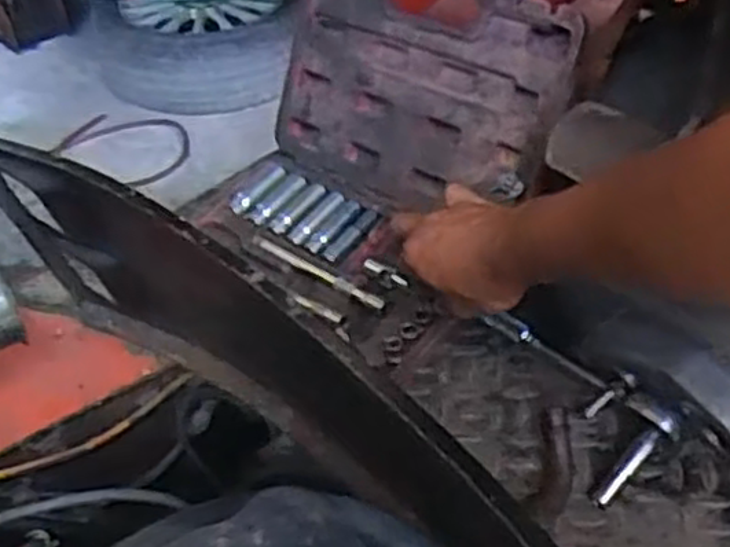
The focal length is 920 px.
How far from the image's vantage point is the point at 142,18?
2.450 meters

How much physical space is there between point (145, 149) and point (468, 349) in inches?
70.55

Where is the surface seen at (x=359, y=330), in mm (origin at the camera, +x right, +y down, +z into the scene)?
(-5, 46, 749)

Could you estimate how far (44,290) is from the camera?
855mm

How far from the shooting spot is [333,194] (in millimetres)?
849

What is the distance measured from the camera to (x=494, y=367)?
72.3cm

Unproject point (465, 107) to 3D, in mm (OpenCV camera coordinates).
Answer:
(84, -139, 778)

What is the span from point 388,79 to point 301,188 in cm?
12.9

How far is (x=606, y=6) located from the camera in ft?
3.395

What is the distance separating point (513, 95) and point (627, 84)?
15.1 centimetres

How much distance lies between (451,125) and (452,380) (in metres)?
0.224

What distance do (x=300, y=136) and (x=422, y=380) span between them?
294 mm

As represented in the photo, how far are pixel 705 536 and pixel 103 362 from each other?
0.487m

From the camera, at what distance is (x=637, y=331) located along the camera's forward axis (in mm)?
620

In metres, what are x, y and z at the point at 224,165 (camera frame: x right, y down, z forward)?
(-0.348, -0.267, 2.287)

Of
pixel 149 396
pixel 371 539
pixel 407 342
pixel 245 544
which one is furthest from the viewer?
pixel 149 396

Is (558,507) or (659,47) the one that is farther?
(659,47)

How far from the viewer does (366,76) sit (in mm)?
835

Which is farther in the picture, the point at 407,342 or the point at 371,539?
the point at 407,342

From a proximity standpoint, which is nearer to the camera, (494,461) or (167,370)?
(494,461)

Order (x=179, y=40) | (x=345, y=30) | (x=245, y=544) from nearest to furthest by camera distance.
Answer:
(x=245, y=544) → (x=345, y=30) → (x=179, y=40)

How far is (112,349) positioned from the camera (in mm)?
789

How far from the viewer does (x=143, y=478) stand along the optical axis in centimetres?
79.1
